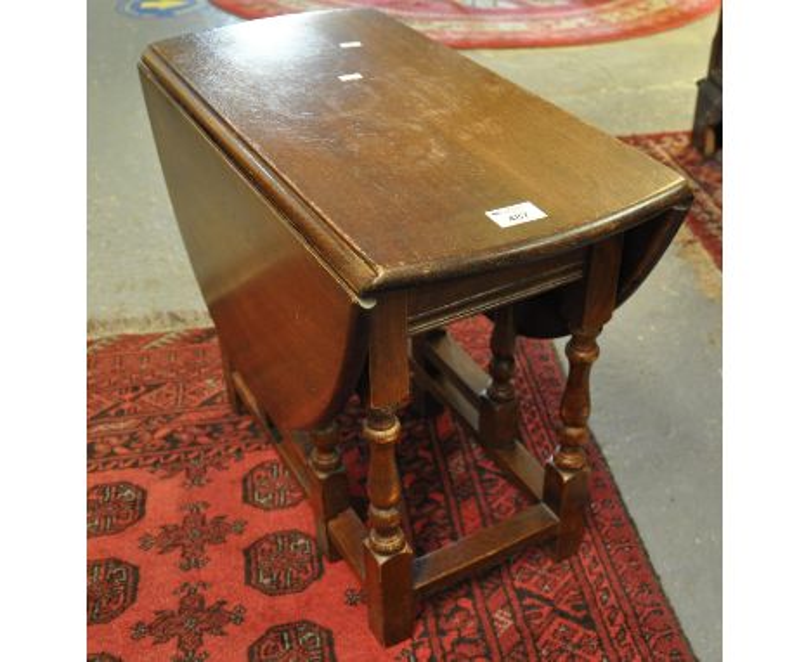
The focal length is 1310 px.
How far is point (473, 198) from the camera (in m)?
1.28
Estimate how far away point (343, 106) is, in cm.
145.0
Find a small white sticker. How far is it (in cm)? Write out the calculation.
Position in the image: (515, 214)
Edges: (487, 217), (544, 212)
Size in pixels = sqrt((544 - 487)^2 + (217 - 212)^2) = 57 px
Physical size ≈ 5.5 cm
Distance from the camera = focal length * physical size / size in pixels = 1310 * 5.5 / 57 = 126.4 cm
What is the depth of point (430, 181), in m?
1.30
